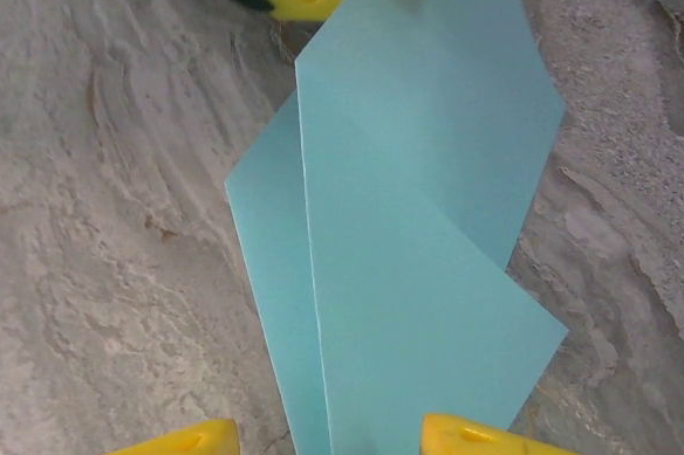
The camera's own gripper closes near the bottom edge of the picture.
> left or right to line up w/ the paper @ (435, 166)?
right
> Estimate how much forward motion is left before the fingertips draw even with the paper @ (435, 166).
90 mm
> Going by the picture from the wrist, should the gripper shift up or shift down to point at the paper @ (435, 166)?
up
